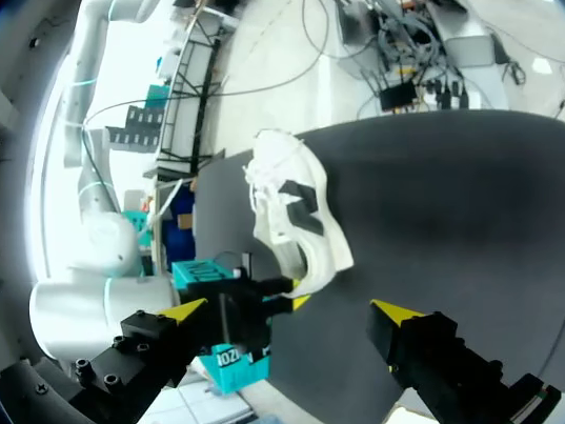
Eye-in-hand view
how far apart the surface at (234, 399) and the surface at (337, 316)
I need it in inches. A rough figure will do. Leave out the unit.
123
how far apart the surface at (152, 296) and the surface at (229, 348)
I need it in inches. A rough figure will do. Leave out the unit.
14
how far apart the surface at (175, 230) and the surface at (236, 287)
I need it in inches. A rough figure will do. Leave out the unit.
105
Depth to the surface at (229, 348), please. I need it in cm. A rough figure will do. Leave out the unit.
45
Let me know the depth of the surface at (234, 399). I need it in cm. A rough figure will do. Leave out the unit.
223
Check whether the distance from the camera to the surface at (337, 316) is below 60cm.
Yes
